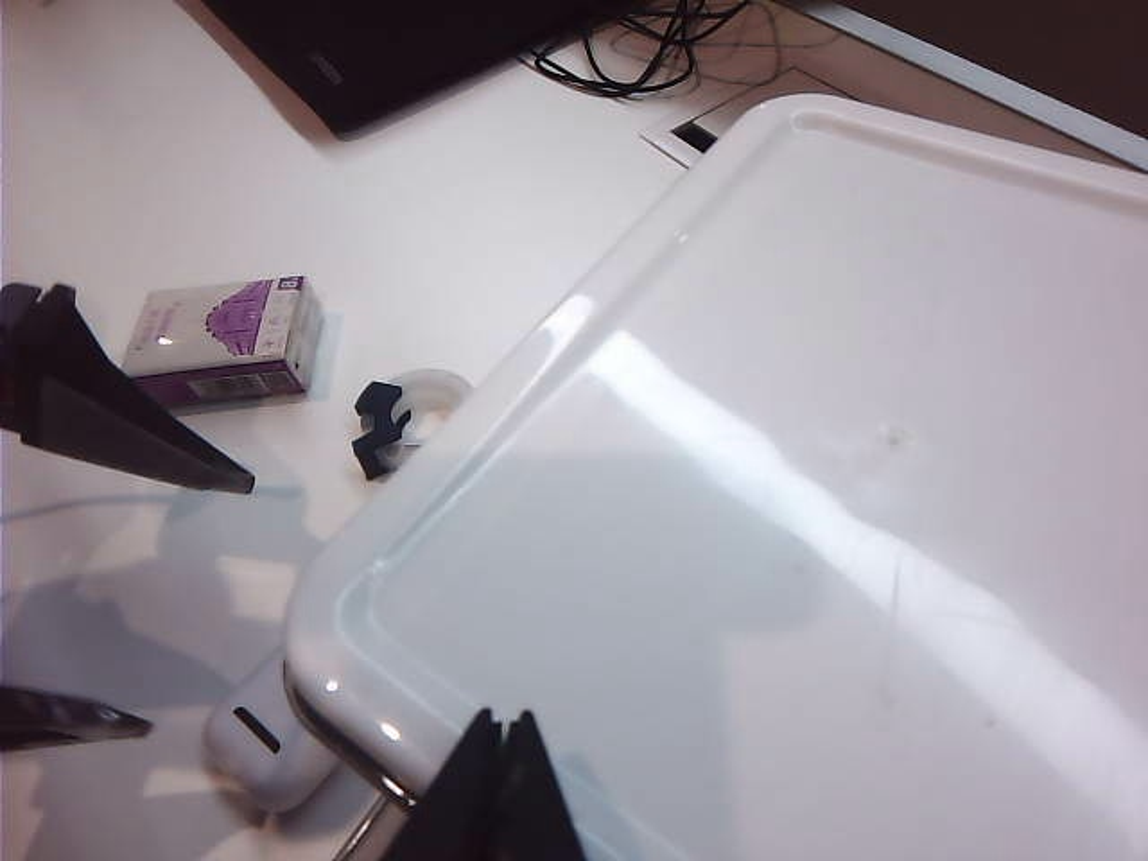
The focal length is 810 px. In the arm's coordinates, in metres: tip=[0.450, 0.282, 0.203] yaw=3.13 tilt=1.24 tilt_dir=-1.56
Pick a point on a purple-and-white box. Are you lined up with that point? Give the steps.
Purple-and-white box: pixel (228, 341)
Going straight down, the gripper lands at: (520, 775)
Error right in the image ≈ -0.162 m
Error up in the image ≈ 0.219 m
Image right, in the arm's axes = (cos(yaw), sin(yaw)) = (cos(3.13), sin(3.13)) = (-1.000, 0.012)
Image up, in the arm's axes = (-sin(yaw), cos(yaw)) = (-0.012, -1.000)
Move = error right * image right + error up * image up = -0.162 * (-1.000, 0.012) + 0.219 * (-0.012, -1.000) = (0.159, -0.221) m
New position = tip + move = (0.450, 0.282) + (0.159, -0.221) = (0.609, 0.061) m
Length of the move = sqrt(0.159^2 + (-0.221)^2) = 0.272 m
Lined up (within 0.02 m)? 0.272 >= 0.02, so no
